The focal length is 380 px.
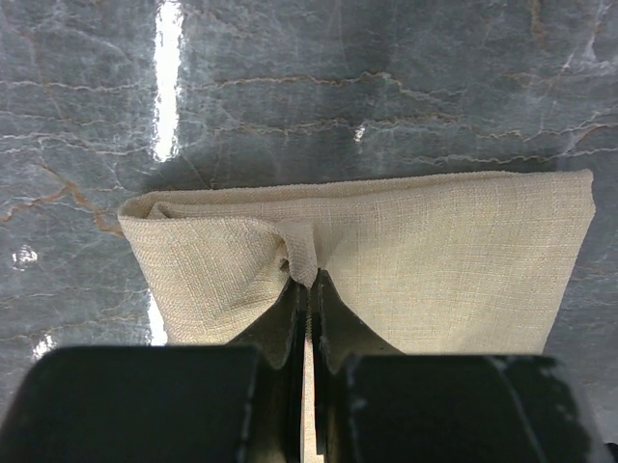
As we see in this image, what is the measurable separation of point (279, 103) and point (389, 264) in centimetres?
7.8

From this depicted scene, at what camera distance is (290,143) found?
0.135 m

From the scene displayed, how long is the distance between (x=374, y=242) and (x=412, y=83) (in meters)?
0.060

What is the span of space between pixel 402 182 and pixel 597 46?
7.5cm

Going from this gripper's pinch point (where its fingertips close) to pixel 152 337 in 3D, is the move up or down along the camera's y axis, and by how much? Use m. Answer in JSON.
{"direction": "down", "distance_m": 0.033}

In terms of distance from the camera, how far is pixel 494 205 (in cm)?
14.4

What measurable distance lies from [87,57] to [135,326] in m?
0.120

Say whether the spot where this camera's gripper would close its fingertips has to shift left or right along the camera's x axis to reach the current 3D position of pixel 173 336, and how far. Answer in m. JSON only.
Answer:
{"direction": "left", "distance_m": 0.057}

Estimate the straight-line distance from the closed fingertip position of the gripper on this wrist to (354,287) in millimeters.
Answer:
24

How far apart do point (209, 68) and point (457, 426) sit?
0.123 m

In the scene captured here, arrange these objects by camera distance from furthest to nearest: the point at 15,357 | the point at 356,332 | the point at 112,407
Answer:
the point at 15,357
the point at 356,332
the point at 112,407

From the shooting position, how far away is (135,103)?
0.126 meters

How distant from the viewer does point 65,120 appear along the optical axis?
0.419 ft

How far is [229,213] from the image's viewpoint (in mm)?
140

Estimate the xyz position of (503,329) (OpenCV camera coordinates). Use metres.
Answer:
(0.091, 0.046, 0.181)

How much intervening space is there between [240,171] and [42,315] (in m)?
0.124

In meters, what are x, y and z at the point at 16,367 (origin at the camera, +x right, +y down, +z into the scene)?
(-0.155, 0.070, 0.195)

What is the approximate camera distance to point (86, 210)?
14.7 centimetres

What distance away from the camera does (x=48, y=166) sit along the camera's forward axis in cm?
13.7

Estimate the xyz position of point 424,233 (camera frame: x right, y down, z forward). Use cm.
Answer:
(4.4, 0.0, 15.0)

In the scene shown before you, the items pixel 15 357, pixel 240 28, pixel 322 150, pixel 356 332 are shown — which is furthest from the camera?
pixel 15 357

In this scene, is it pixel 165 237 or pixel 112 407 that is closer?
pixel 112 407

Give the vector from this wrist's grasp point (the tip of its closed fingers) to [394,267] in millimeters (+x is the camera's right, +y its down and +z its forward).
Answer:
(35, -4, 10)

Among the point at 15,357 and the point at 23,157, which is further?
the point at 15,357

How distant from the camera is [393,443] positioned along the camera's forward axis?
0.029 metres

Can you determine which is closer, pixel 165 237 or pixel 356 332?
pixel 356 332

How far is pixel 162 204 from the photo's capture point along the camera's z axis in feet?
0.449
